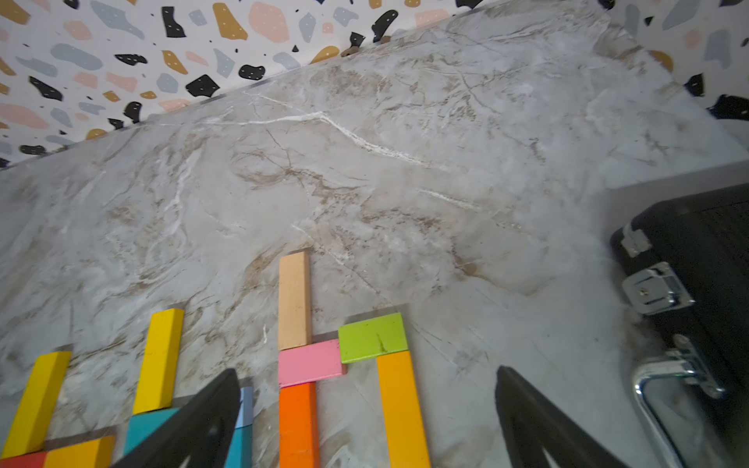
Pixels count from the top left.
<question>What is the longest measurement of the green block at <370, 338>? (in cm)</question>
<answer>5.9 centimetres</answer>
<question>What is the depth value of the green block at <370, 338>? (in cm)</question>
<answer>23.4 centimetres</answer>
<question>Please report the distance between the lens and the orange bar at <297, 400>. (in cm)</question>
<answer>22.5 centimetres</answer>
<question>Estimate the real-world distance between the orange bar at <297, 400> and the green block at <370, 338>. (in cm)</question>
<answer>7.9 centimetres</answer>
